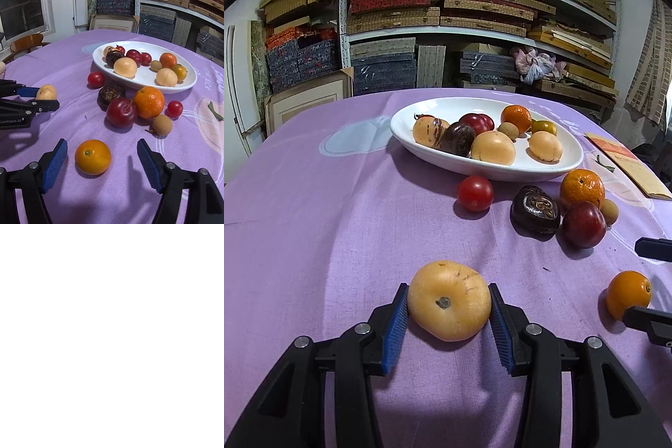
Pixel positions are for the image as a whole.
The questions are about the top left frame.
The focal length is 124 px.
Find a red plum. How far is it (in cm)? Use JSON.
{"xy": [121, 112], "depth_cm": 14.8}
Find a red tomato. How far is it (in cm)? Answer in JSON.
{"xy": [96, 79], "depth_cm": 21.8}
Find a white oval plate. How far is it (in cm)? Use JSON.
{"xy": [144, 77], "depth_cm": 24.6}
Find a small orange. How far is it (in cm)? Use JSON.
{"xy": [93, 157], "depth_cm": 10.8}
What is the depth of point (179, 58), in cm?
28.2
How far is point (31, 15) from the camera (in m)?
1.063
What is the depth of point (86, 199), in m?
0.106
